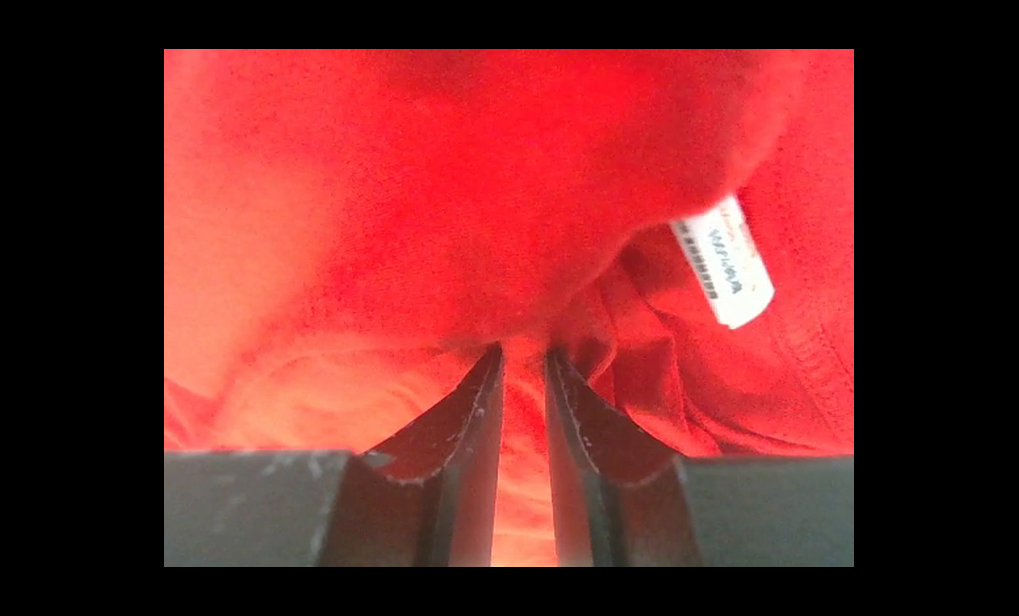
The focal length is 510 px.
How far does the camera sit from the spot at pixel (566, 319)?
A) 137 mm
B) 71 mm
A) 137 mm
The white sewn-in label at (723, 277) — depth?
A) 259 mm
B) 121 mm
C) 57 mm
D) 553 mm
B) 121 mm
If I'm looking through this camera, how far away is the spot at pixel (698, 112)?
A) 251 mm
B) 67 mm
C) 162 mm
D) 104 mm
D) 104 mm
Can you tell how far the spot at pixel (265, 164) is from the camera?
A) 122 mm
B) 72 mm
A) 122 mm
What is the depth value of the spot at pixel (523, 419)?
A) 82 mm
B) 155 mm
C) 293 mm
B) 155 mm
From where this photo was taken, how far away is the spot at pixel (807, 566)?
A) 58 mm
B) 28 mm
B) 28 mm
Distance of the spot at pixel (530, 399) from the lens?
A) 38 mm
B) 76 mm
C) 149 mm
C) 149 mm
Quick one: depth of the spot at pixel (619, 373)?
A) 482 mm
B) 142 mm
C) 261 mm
B) 142 mm
